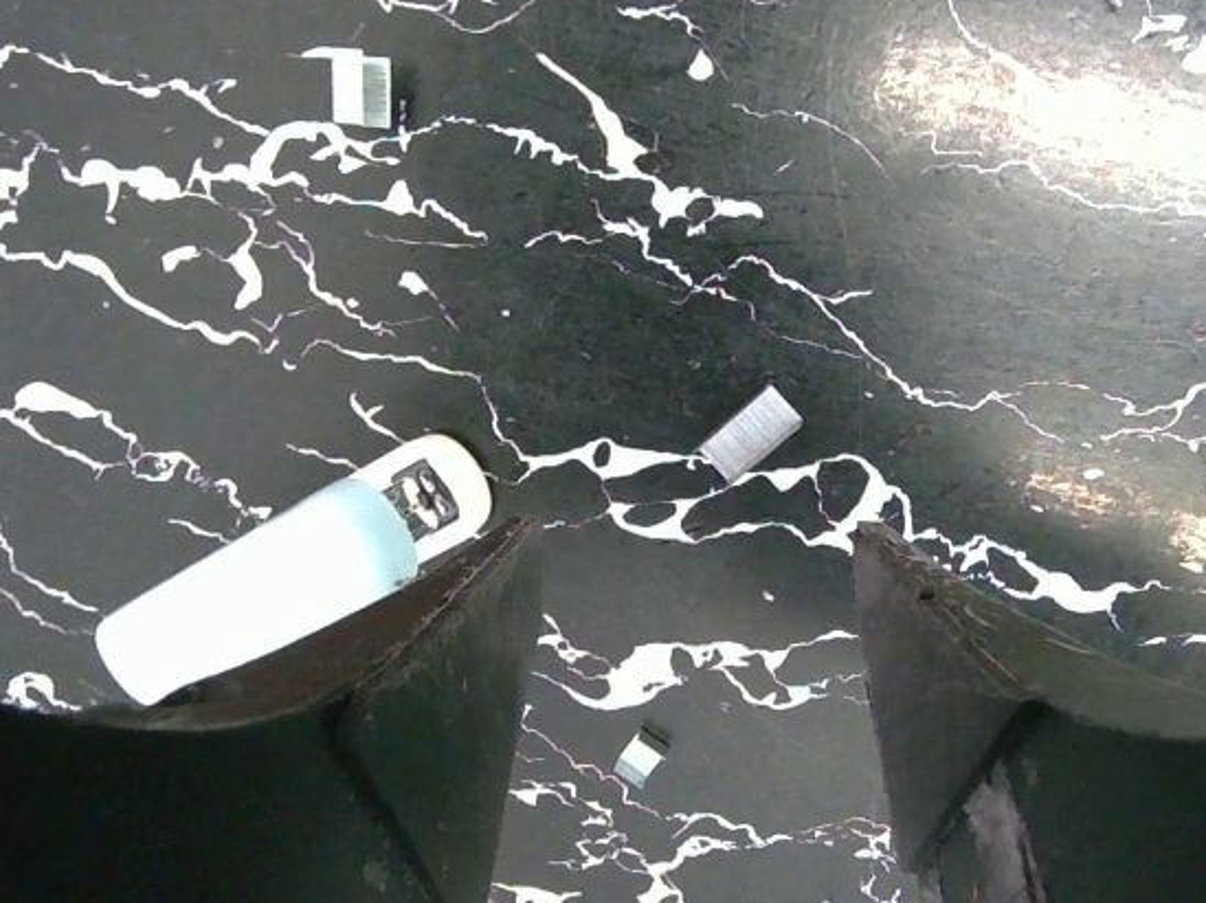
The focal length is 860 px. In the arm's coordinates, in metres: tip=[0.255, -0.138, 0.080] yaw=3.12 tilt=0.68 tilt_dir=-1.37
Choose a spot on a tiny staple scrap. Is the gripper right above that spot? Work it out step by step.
Tiny staple scrap: at (763, 422)
Going straight down, the gripper lands at: (746, 452)
Error right in the image: about 0.005 m
Error up in the image: about 0.008 m
Image right, in the arm's axes = (cos(yaw), sin(yaw)) = (cos(3.12), sin(3.12)) = (-1.000, 0.022)
Image up, in the arm's axes = (-sin(yaw), cos(yaw)) = (-0.022, -1.000)
Move = error right * image right + error up * image up = 0.005 * (-1.000, 0.022) + 0.008 * (-0.022, -1.000) = (-0.005, -0.008) m
New position = tip + move = (0.255, -0.138) + (-0.005, -0.008) = (0.250, -0.146) m
Length of the move = sqrt((-0.005)^2 + (-0.008)^2) = 0.009 m
Lined up (within 0.02 m)? 0.009 < 0.02, so yes
